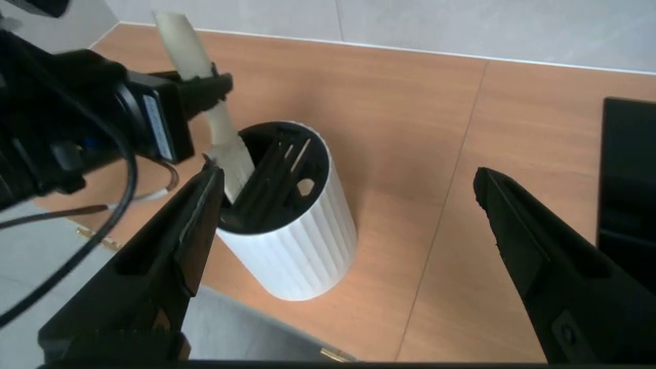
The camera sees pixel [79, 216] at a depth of 649 mm.
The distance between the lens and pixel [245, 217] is 309 mm.
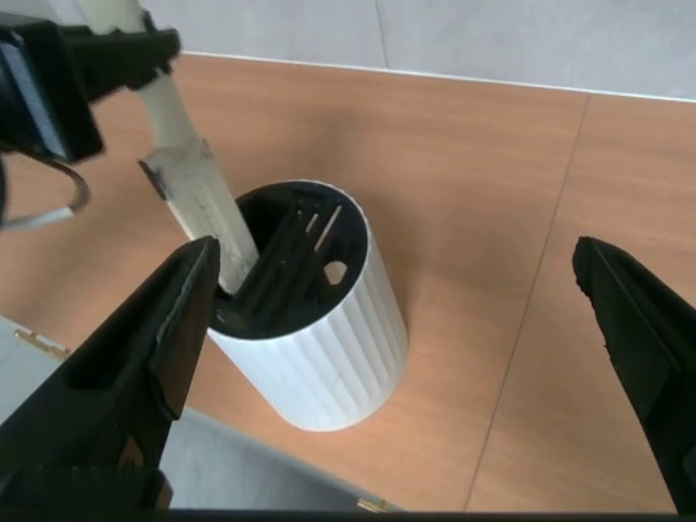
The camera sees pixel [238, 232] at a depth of 344 mm.
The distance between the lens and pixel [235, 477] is 1307 mm.
